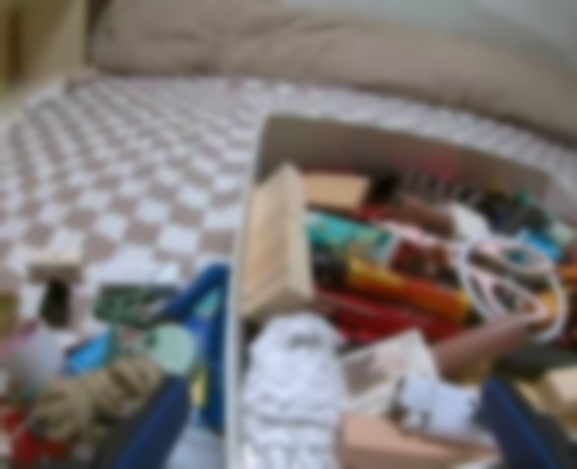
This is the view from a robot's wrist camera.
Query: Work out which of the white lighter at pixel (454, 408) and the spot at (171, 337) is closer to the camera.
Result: The white lighter at pixel (454, 408).
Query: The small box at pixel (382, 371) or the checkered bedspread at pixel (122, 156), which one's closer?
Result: The small box.
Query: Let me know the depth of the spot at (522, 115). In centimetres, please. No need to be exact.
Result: Approximately 84 cm.
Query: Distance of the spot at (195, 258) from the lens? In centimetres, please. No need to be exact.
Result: Approximately 30 cm.
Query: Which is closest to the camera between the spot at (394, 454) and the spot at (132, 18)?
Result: The spot at (394, 454).
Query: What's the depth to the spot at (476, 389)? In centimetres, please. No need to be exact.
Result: Approximately 12 cm.
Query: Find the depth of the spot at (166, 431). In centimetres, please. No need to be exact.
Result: Approximately 9 cm.
